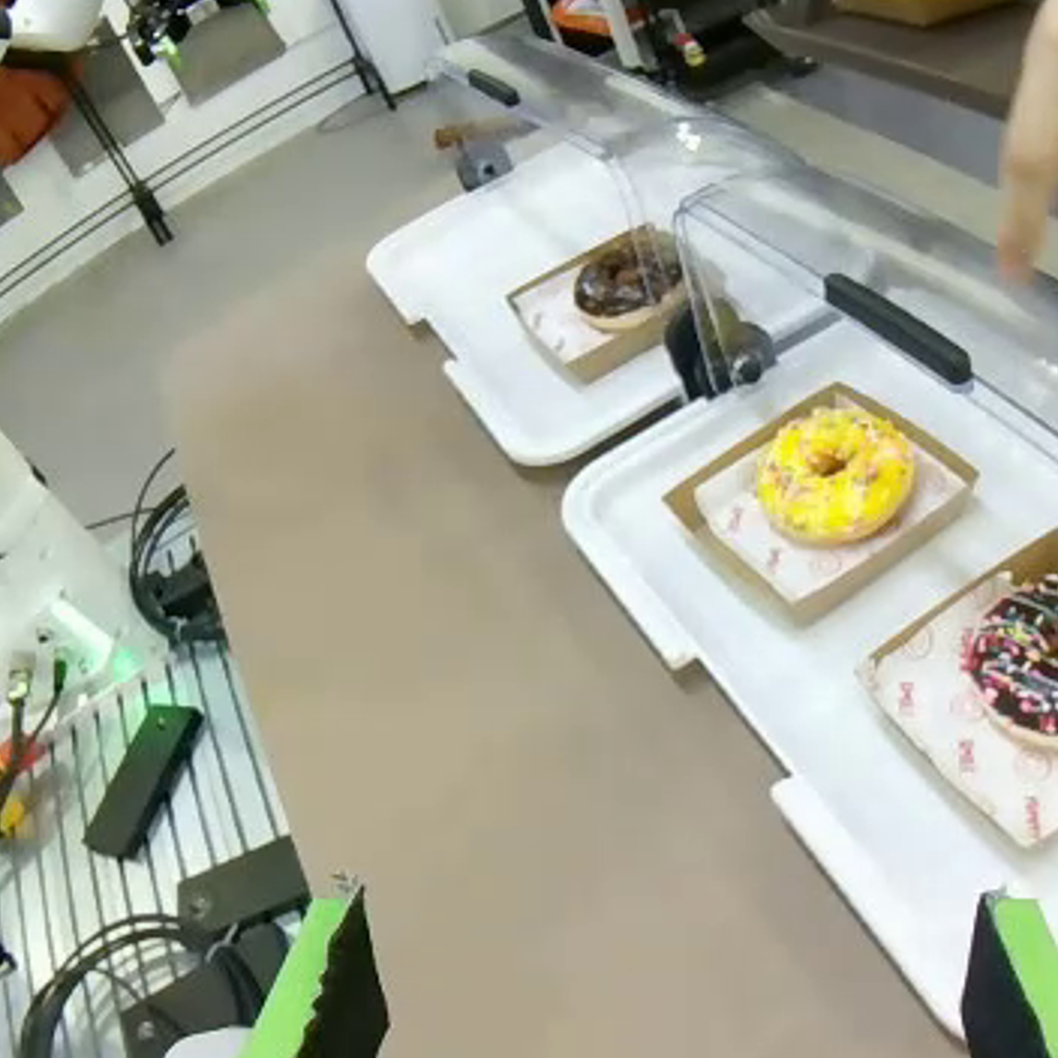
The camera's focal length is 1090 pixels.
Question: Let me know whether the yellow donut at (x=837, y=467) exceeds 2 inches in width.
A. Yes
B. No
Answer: A. Yes

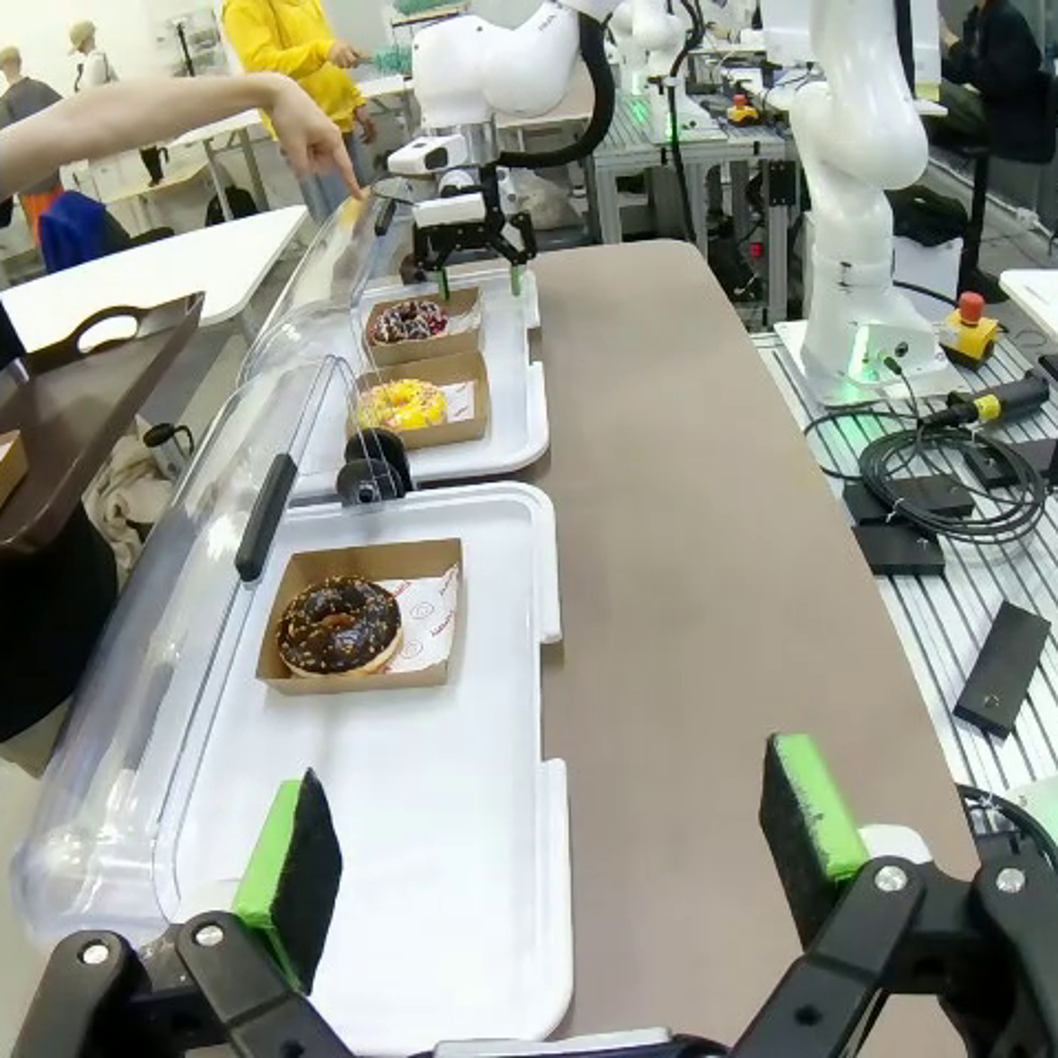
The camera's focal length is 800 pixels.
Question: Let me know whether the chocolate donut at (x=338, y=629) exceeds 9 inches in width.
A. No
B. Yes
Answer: A. No

